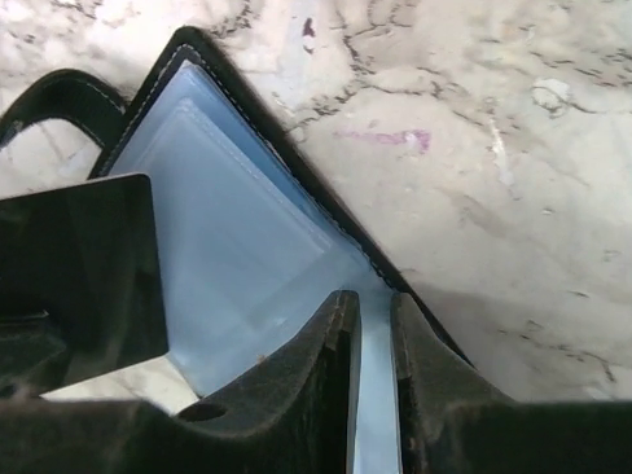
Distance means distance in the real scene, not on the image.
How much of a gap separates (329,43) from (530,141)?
54 mm

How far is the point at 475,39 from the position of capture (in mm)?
118

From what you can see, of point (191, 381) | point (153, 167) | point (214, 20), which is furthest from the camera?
point (191, 381)

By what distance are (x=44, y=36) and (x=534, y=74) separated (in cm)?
15.9

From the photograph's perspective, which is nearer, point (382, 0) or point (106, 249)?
point (382, 0)

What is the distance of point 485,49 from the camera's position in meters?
0.12

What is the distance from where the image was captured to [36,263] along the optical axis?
0.507 ft

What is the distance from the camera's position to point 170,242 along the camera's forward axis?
183 mm

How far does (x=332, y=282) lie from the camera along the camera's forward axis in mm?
160

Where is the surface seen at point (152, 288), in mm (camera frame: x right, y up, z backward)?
(-52, -16, -189)

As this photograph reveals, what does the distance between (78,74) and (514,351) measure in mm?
158

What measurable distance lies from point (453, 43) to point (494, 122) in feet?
0.06

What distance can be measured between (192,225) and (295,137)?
0.151 feet

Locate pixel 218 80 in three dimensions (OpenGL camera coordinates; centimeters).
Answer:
(-2.6, 4.3, -15.8)

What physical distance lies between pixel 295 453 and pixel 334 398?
0.04 m

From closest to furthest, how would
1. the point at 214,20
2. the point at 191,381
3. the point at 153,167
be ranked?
the point at 214,20 → the point at 153,167 → the point at 191,381

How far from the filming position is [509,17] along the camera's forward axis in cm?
11.2

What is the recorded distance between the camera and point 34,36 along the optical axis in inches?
7.75

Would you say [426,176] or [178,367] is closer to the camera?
[426,176]

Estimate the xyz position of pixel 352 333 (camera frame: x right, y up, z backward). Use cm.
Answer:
(0.9, -2.4, -13.9)

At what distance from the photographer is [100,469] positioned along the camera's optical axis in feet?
0.11

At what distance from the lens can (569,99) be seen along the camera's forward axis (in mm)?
111

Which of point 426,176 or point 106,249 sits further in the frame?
point 106,249
